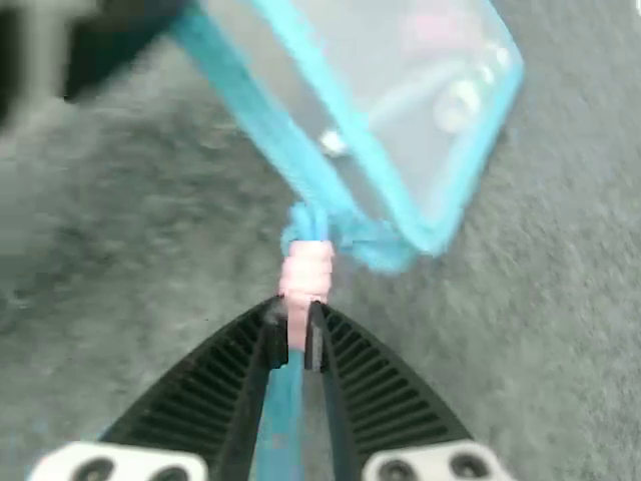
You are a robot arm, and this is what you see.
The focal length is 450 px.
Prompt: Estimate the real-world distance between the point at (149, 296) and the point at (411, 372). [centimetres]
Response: 15.3

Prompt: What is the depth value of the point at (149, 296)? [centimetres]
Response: 21.4

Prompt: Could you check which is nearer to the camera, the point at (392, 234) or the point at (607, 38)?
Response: point at (392, 234)

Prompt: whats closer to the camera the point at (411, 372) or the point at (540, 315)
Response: point at (411, 372)

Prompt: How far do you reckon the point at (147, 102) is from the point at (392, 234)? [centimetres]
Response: 13.6

